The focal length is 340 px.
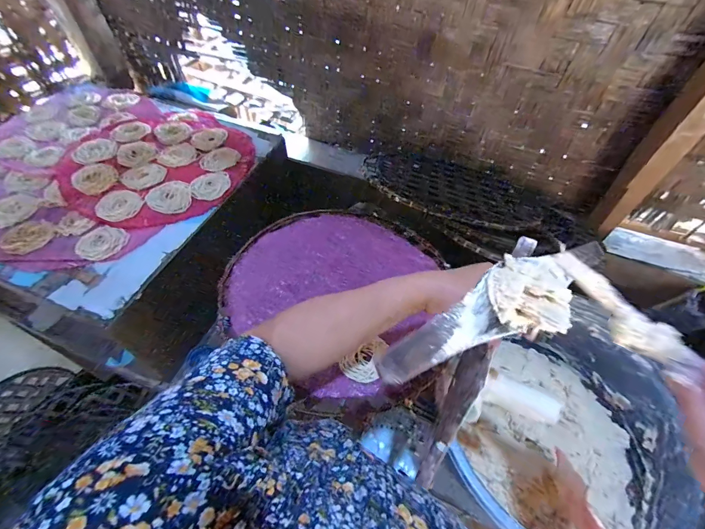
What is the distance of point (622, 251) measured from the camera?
796 mm

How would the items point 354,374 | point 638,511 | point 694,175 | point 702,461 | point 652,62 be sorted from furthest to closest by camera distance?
point 694,175 → point 652,62 → point 638,511 → point 354,374 → point 702,461

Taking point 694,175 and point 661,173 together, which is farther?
point 694,175

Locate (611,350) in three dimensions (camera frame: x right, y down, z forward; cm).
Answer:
(49.0, 16.2, 64.9)

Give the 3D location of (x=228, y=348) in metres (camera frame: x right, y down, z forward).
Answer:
(-0.121, 0.082, 0.331)

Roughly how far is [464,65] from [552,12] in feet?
0.56

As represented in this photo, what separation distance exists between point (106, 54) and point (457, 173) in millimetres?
1109

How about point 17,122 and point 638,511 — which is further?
point 17,122

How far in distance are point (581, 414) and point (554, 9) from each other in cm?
68.7

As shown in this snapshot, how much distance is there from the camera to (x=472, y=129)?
31.68 inches

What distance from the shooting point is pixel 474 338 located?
0.924ft

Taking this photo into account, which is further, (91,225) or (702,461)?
(91,225)

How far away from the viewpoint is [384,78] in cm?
82.0

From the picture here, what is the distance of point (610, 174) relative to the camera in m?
0.75

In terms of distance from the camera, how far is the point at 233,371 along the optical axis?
298 mm

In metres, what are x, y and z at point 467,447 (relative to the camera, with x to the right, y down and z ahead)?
(0.179, 0.287, 0.535)

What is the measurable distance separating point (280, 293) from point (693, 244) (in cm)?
98.4

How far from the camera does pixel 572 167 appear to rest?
2.580ft

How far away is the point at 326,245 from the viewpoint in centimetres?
63.9

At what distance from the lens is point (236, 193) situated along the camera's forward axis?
665mm

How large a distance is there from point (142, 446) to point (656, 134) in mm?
906

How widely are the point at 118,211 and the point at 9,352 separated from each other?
0.77 meters

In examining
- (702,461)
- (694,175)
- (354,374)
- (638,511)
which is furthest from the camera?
(694,175)
